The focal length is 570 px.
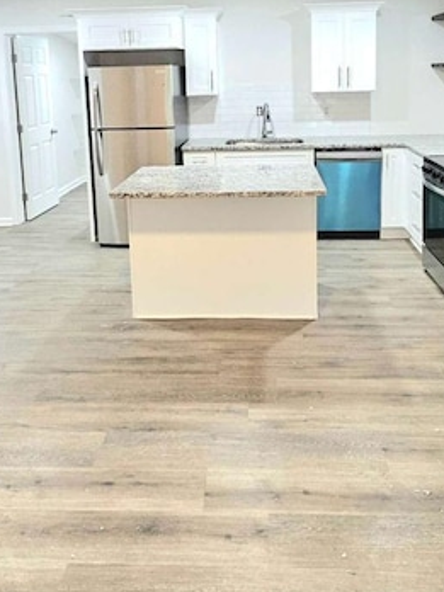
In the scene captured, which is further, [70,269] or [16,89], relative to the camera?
[16,89]

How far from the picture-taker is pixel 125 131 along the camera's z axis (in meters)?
5.14

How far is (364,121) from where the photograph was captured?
5637 mm

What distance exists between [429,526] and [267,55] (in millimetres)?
4560

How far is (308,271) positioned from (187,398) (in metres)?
1.21

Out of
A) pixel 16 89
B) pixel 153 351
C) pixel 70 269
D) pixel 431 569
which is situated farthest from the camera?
pixel 16 89

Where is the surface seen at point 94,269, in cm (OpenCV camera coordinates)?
(-108, -29, 492)

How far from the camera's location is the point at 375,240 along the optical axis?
5318 mm

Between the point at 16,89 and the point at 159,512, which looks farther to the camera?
the point at 16,89

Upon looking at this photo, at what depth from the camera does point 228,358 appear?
11.1 feet

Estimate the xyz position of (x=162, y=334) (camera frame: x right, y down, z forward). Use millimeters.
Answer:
(-367, 179, 3685)

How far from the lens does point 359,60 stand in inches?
201

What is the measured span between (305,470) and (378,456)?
1.04ft

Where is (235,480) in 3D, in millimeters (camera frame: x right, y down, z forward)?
(55, 669, 2462)

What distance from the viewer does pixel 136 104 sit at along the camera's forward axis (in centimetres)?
502

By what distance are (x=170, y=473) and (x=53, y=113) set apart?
18.8 ft

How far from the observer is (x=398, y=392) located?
118 inches

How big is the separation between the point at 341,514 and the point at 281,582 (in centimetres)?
37

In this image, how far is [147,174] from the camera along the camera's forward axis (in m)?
3.94

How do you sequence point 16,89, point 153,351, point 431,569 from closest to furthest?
point 431,569 → point 153,351 → point 16,89

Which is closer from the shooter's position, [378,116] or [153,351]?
[153,351]

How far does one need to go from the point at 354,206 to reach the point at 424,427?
2907 mm

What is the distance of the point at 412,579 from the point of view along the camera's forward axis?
79.8 inches
